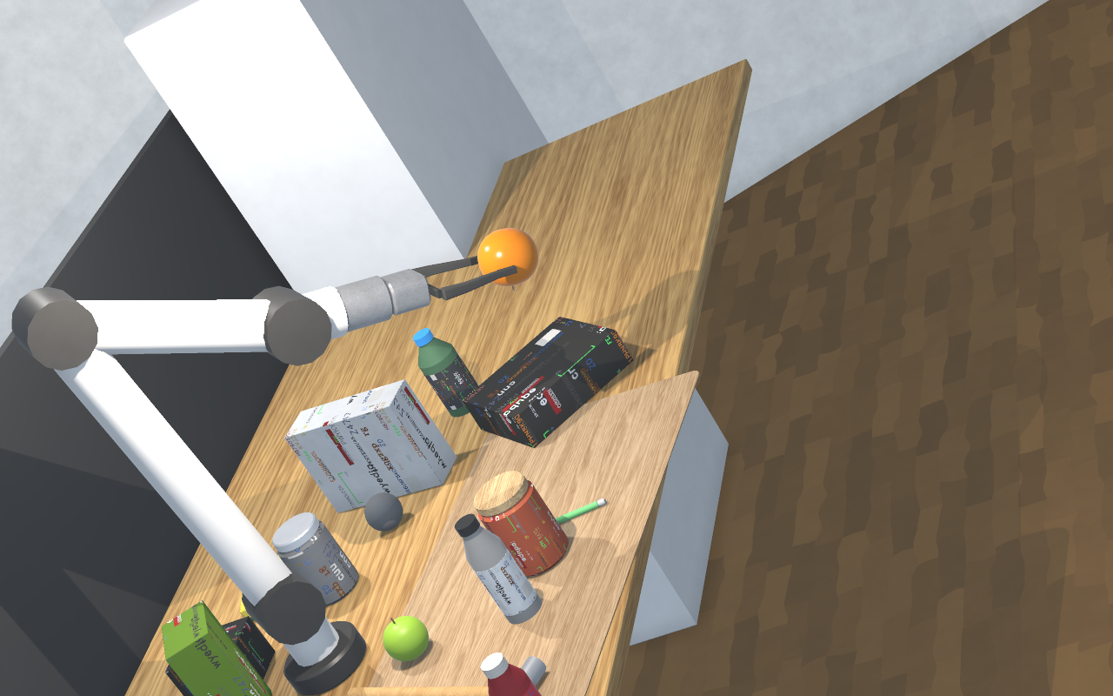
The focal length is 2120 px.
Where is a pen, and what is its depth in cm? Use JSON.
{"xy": [581, 511], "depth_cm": 286.5}
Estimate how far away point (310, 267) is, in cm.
390.4
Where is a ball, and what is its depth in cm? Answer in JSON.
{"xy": [383, 511], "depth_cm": 309.1}
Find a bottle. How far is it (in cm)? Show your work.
Position in the image: (444, 371)
Edges: (419, 332), (463, 398)
Apparent span = sqrt((463 - 419)^2 + (398 - 332)^2) = 79 px
Actual span ≈ 12.7 cm
Distance = focal length * actual span / apparent span = 2120 * 12.7 / 79 = 340.8 cm
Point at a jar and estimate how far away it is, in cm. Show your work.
Position in the image: (316, 556)
Edges: (287, 520), (343, 596)
Apparent span = sqrt((343 - 287)^2 + (596 - 520)^2) = 94 px
Actual span ≈ 13.5 cm
Distance = focal length * actual span / apparent span = 2120 * 13.5 / 94 = 304.5 cm
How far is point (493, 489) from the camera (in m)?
2.785
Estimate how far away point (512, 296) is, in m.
3.597
